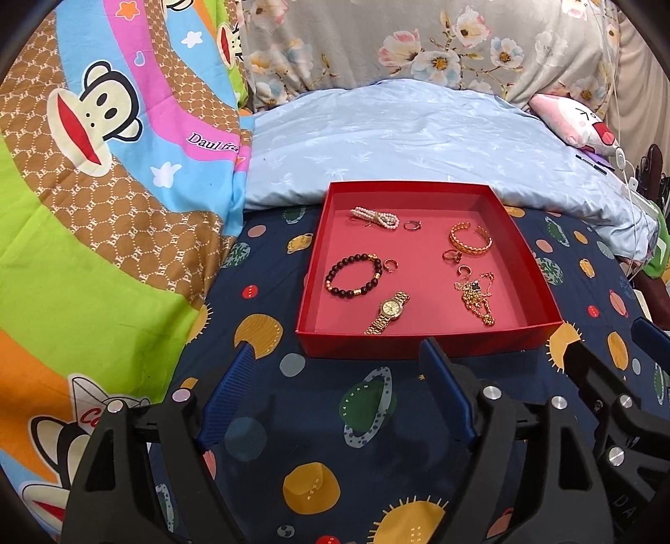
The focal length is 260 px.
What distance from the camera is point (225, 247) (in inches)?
14.11

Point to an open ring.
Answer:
[464,271]

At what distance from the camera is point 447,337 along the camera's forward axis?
0.178 meters

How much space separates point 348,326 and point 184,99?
59.3cm

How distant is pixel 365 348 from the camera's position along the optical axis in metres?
0.202

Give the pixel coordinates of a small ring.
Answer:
(413,225)

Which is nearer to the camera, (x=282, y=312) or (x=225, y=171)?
(x=282, y=312)

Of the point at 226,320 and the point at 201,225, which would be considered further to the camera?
the point at 201,225

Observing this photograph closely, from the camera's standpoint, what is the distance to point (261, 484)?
14.9 centimetres

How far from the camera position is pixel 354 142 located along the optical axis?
48.0 centimetres

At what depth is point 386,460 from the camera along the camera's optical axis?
0.518ft

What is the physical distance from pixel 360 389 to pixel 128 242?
0.303 m

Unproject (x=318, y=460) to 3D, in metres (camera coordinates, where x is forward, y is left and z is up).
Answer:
(0.164, 0.013, -0.149)

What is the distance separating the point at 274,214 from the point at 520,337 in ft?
1.249

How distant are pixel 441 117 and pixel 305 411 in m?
0.790

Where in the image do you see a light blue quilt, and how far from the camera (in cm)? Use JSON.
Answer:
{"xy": [419, 142], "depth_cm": 46.8}

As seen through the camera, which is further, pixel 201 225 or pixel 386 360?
pixel 201 225

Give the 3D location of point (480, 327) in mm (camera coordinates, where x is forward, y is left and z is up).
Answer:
(226, -147, -56)

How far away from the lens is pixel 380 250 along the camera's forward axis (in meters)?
0.314

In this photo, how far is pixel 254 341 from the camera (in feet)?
0.808

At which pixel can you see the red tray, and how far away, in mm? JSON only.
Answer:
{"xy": [426, 310], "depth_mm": 249}

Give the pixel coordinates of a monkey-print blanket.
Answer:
(96, 168)

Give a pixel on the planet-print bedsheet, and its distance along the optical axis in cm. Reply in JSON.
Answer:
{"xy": [364, 423], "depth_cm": 18.1}
